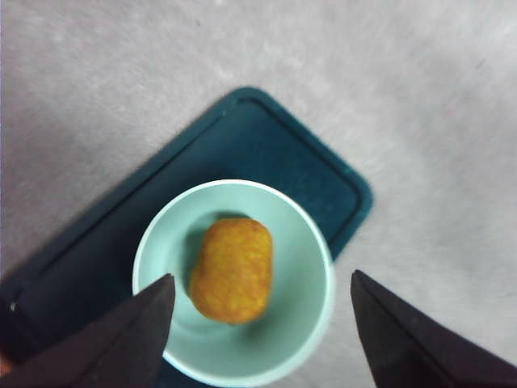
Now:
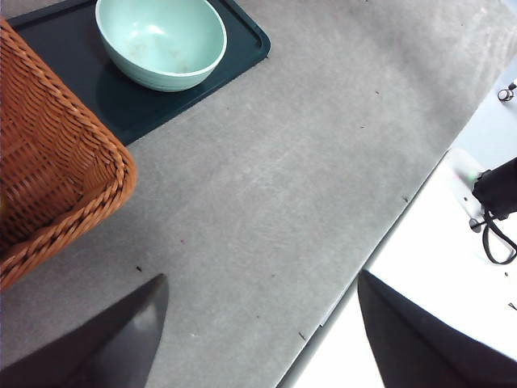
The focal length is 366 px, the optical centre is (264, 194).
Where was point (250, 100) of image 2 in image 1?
hidden
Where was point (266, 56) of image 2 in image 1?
[370, 214]
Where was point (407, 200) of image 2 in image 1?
out of view
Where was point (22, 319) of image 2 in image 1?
out of view
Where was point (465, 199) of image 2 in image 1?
out of view
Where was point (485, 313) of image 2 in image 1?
out of view
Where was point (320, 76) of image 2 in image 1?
[443, 222]
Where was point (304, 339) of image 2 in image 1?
out of view
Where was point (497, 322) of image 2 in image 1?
out of view
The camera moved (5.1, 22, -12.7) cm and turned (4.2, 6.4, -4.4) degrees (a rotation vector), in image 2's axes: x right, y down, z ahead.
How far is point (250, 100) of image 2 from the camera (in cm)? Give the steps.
Match in image 1: hidden, so can't triangulate
Depth by eye ≈ 42.8 cm
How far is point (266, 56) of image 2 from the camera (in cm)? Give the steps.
Match in image 1: (370, 214)
Lens distortion: small
Without the rotation = (370, 214) rotated by (-4.2, -6.4, 4.4) degrees = (325, 247)
Disparity in y = 247 − 56 = 191 px
Pixels from centre = 247 − 194 = 53 px
Depth = (focal length × move down − pixels from centre × move ahead) ÷ disparity = (366 × 22 − 53 × (-12.7)) ÷ 191 = (8052 − (-673.1)) ÷ 191 = 8725.1 ÷ 191 = 45.7 cm
